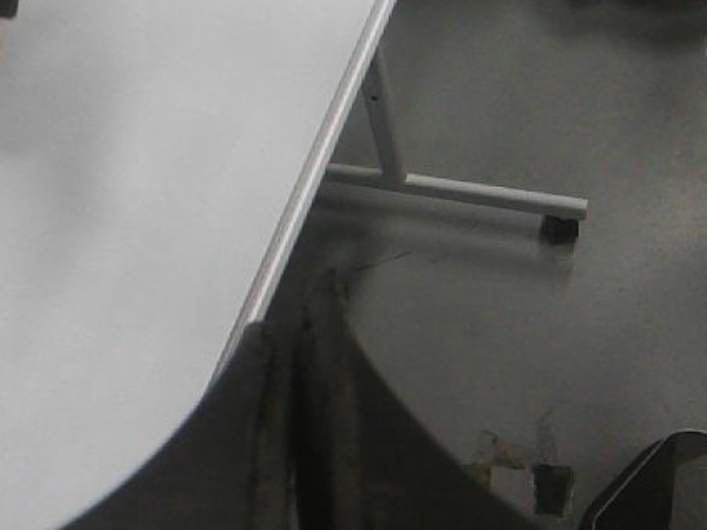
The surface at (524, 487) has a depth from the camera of 118 cm.
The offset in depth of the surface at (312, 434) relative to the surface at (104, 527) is 3 cm.
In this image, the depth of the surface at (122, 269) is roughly 46 cm.
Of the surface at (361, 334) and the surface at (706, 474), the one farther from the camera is the surface at (361, 334).
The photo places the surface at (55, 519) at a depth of 43 cm.
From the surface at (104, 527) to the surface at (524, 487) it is 118 cm.
